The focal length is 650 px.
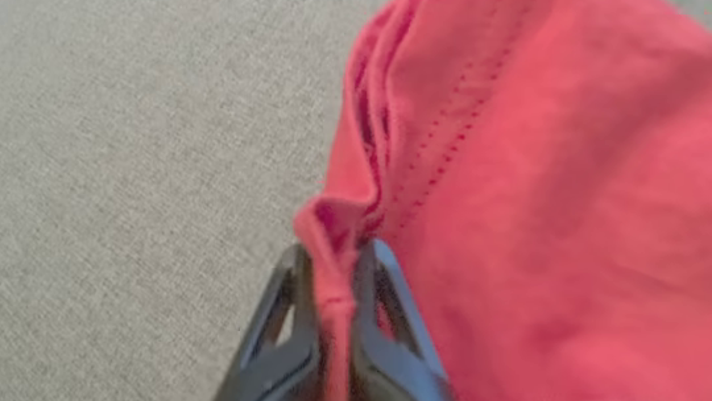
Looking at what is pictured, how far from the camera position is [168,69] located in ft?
0.929

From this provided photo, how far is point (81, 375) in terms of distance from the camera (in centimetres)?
21.4

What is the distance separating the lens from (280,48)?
10.14 inches

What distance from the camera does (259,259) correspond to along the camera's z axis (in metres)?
0.213

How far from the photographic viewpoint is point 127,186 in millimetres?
258

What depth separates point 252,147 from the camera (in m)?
0.239

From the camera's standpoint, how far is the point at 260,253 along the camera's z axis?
214 mm
